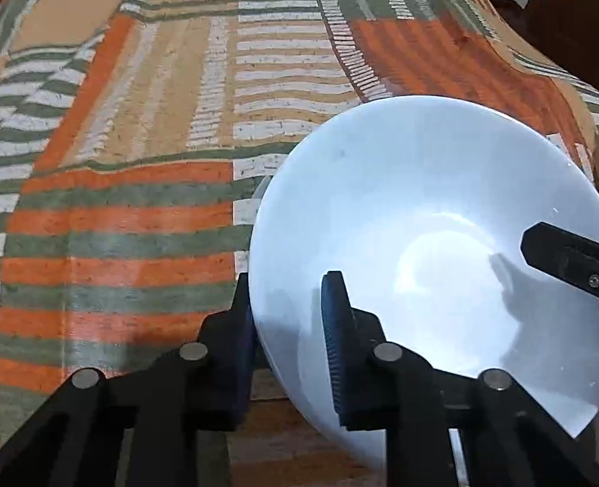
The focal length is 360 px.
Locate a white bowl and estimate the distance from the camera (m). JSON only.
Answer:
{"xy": [433, 234], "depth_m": 0.156}

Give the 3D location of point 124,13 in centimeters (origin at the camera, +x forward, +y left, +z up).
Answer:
(25.4, 16.4, 20.7)

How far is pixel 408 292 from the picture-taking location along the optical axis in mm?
149

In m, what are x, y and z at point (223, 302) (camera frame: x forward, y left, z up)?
(0.142, 0.030, -0.024)

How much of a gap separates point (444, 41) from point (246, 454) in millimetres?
326

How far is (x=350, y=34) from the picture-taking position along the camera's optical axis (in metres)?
0.264

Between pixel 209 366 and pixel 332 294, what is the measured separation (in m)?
0.044

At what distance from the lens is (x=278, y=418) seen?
0.129 m

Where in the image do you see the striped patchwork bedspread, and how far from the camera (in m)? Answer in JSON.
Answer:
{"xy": [151, 118], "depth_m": 0.188}

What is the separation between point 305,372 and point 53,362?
10.8 centimetres

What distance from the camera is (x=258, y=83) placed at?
0.217m

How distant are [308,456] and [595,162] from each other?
10.74 inches

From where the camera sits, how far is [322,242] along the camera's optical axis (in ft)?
0.433

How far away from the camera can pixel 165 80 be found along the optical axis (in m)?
0.213

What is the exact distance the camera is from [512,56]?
29.3 cm

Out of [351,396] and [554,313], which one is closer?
[351,396]

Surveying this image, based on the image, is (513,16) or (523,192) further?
(513,16)

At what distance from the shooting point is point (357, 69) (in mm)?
226

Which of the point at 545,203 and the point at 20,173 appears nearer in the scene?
the point at 545,203
